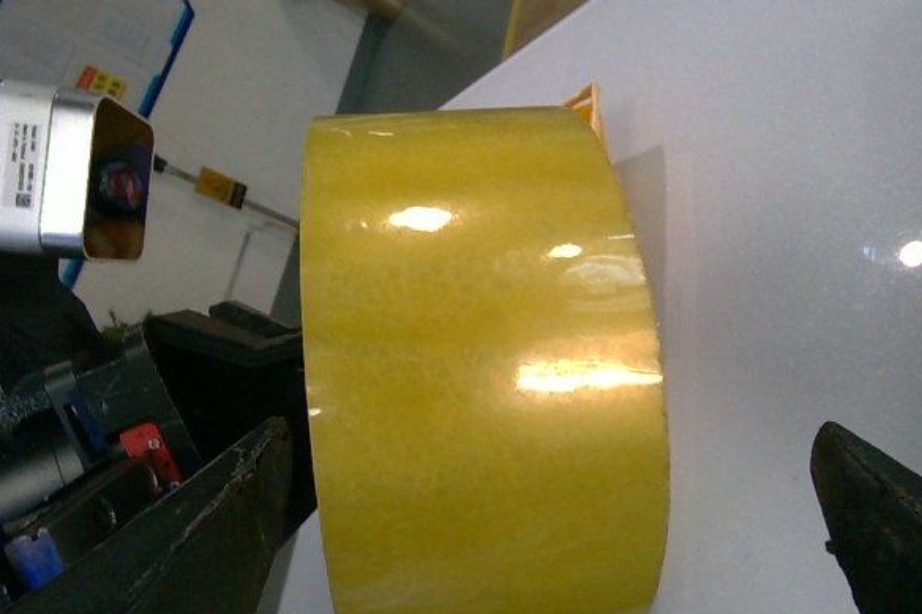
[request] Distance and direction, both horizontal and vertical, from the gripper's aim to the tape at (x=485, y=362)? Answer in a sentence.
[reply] It needs 1 cm to the left and 2 cm up.
